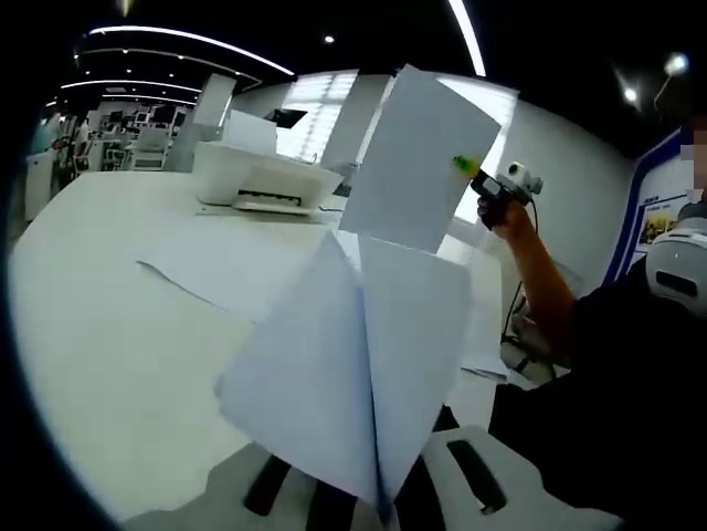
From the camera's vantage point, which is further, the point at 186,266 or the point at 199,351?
the point at 186,266

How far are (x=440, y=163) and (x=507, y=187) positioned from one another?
155 mm

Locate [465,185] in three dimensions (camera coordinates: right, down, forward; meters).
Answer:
(0.176, -0.146, 0.384)

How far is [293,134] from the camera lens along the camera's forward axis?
11.430 feet

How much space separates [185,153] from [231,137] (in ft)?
2.38

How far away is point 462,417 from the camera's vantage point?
0.555ft

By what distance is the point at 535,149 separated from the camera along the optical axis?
1.80 m

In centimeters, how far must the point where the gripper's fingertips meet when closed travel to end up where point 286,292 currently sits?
17.7

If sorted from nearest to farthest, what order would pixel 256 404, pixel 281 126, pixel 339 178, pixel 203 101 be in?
pixel 256 404 < pixel 339 178 < pixel 281 126 < pixel 203 101

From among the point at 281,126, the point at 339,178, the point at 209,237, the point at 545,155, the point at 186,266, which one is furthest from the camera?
the point at 281,126

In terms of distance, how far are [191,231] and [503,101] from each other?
120.05 inches

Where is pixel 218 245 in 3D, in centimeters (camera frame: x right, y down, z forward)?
(-23.4, -3.1, 30.5)

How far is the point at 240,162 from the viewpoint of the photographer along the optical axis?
1.377ft

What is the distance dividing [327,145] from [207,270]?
3.43 metres

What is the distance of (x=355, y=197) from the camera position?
1.148ft

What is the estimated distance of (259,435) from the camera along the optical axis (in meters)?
0.10

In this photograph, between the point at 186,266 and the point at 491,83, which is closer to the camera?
the point at 186,266

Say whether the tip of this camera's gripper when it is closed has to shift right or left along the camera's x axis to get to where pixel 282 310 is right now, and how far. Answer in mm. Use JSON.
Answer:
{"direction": "left", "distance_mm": 90}

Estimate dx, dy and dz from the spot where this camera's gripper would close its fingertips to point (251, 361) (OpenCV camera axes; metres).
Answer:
(-0.090, 0.025, 0.031)

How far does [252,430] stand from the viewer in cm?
10.4

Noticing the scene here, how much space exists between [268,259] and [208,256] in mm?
96

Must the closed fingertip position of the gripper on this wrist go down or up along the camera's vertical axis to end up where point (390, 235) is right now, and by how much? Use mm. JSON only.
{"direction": "up", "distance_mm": 101}

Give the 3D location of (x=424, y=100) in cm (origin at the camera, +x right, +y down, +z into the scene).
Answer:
(8.7, -25.9, 29.2)

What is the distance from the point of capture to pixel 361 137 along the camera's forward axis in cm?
281.7

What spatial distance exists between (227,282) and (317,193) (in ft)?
1.72

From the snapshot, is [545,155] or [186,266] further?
[545,155]

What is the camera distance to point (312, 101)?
3233 mm
